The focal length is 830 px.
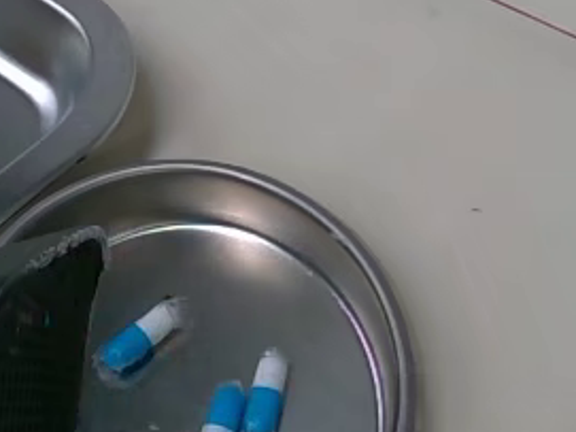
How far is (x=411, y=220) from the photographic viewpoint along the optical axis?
0.220m

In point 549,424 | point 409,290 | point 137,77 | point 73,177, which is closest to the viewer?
point 549,424

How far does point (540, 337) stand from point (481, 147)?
0.204 feet

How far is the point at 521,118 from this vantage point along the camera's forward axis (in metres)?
0.244

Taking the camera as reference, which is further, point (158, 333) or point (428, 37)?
point (428, 37)

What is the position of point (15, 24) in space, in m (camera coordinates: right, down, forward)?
(-0.084, -0.059, 0.258)

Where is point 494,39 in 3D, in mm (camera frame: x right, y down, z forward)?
(67, -57, 265)

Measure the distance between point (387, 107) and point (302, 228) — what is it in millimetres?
62

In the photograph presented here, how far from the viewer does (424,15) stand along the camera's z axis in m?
0.272

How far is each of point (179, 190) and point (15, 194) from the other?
40mm

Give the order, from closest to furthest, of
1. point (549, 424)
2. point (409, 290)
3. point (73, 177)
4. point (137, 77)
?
1. point (549, 424)
2. point (409, 290)
3. point (73, 177)
4. point (137, 77)

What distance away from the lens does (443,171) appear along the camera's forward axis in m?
0.231

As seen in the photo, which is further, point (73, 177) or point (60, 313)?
point (73, 177)

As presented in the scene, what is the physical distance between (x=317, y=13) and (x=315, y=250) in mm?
104

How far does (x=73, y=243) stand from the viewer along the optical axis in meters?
0.090

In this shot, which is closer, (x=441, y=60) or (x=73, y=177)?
(x=73, y=177)

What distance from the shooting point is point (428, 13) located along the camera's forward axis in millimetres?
272

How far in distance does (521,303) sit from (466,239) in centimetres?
2.3

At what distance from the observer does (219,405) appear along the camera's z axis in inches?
7.43

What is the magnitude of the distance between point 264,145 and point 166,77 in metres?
0.041

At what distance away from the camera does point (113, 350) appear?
19.6cm

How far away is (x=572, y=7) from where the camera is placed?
275 mm

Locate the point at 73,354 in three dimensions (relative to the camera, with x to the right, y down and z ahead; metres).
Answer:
(-0.023, 0.014, 0.089)
